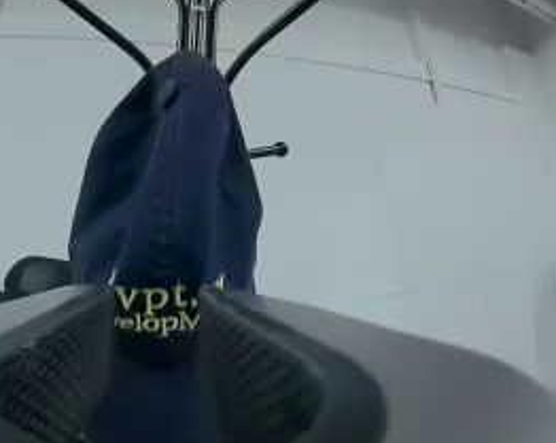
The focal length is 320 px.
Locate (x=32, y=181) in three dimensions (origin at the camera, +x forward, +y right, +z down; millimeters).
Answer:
(1073, -998, -116)

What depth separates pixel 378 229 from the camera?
166.8 cm

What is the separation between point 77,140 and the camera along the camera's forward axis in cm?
115.9

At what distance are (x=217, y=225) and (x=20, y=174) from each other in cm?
136.2

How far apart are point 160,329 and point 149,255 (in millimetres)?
41

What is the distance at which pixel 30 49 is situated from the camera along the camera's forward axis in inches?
42.53

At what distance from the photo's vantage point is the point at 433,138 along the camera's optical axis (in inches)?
75.26

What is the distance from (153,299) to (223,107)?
0.116 meters

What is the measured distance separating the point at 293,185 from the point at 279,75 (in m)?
0.579

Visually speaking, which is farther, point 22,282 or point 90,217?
point 22,282

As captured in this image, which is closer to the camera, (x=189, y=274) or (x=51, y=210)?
(x=189, y=274)

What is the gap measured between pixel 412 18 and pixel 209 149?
8.361ft

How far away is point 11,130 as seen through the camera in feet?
3.406

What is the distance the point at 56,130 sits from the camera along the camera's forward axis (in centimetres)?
112.3

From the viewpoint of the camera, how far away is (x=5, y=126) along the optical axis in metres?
1.025

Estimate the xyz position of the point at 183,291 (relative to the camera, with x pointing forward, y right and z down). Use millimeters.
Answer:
(164, -46, 37)

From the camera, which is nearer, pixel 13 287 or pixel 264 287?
pixel 13 287

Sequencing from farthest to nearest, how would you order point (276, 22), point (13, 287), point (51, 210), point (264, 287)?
1. point (264, 287)
2. point (51, 210)
3. point (13, 287)
4. point (276, 22)

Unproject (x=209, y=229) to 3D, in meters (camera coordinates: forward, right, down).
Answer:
(0.165, -0.034, 0.005)

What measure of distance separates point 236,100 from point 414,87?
3.822 feet

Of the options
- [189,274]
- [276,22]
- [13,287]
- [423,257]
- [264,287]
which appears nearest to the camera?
[189,274]

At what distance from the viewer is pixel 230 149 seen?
0.616 ft

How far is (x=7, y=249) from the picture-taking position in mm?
1021
